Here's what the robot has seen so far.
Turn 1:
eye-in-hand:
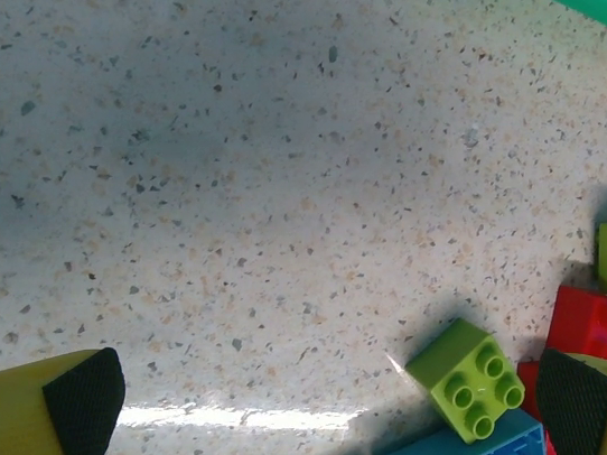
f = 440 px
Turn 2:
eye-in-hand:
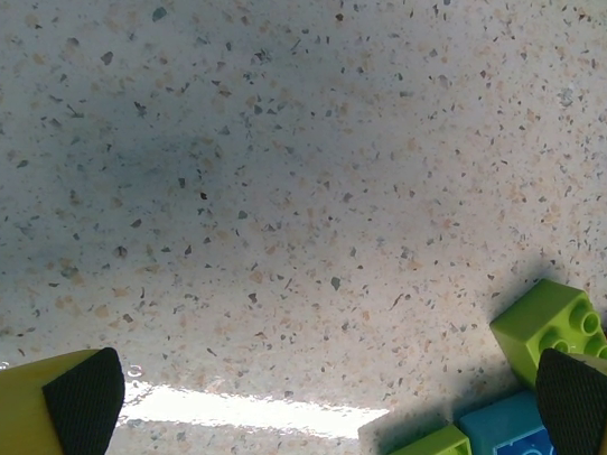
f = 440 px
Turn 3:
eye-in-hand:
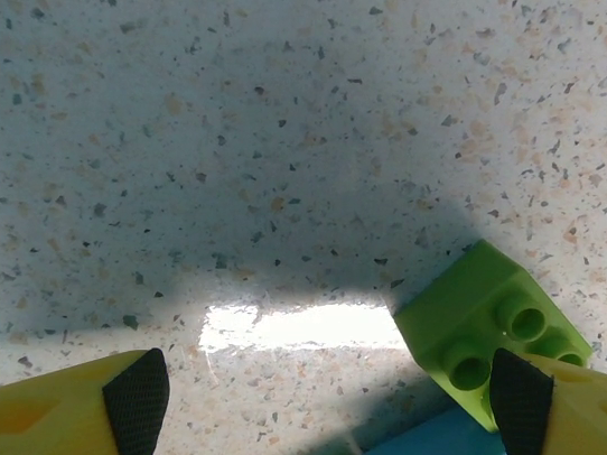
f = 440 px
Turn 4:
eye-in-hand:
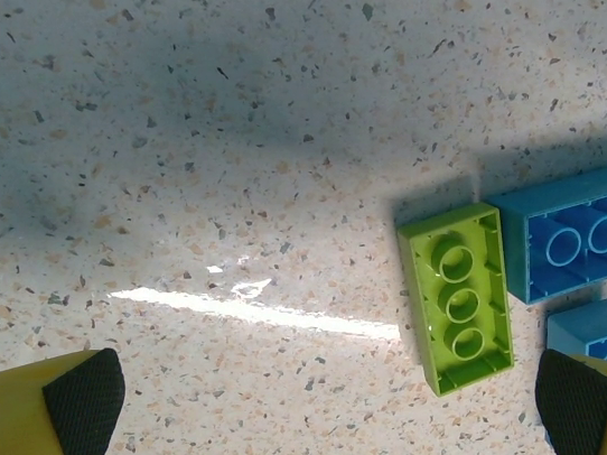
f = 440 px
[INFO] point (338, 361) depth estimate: 15.7 centimeters
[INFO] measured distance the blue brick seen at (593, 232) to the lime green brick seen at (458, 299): 5.0 centimeters
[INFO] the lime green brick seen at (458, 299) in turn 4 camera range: 15.0 centimeters
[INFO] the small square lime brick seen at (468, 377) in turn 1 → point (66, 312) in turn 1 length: 13.8 centimeters
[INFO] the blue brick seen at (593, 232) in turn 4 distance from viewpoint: 14.2 centimeters
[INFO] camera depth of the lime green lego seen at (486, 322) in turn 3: 9.5 centimeters
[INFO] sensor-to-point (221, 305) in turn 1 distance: 14.9 centimeters
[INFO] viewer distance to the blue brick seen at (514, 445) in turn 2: 15.2 centimeters
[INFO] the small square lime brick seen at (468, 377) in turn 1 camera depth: 15.8 centimeters
